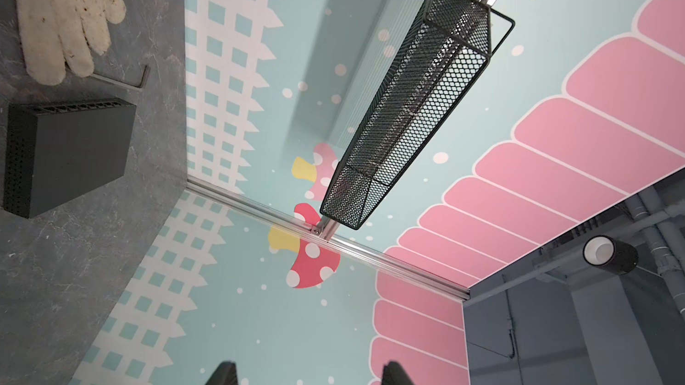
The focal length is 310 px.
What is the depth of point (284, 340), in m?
0.774
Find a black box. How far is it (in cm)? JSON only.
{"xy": [67, 140], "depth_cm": 31.4}
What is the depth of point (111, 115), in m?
0.373
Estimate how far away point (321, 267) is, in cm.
91.5
